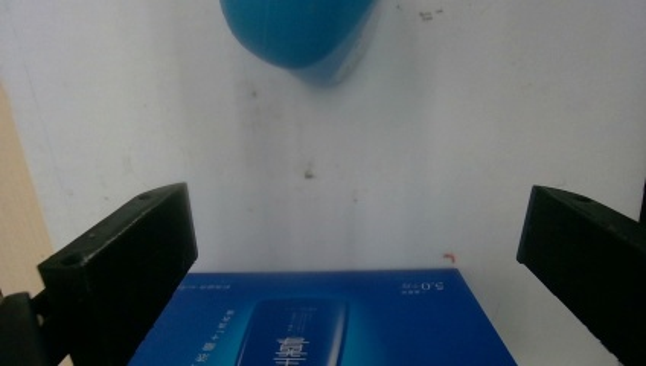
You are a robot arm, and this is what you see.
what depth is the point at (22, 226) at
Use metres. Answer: ~0.299 metres
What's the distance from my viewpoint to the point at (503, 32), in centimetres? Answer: ~23.2 centimetres
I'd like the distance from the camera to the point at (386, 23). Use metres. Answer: ~0.236 metres
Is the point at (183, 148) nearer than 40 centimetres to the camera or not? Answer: yes
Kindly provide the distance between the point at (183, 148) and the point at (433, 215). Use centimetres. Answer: ~21.0 centimetres
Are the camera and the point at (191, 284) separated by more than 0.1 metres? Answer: yes
